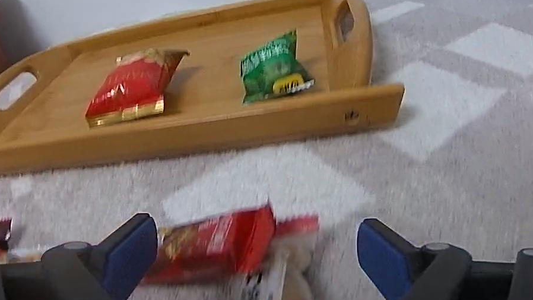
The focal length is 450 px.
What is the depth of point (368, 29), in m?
0.296
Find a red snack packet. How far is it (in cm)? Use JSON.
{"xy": [132, 88], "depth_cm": 30.1}
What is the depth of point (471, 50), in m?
0.328
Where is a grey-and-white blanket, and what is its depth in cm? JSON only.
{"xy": [530, 152], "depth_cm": 21.2}
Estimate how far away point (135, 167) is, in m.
0.282
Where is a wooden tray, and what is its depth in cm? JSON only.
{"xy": [204, 129], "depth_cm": 26.4}
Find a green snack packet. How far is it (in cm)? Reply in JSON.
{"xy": [272, 66], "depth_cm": 28.6}
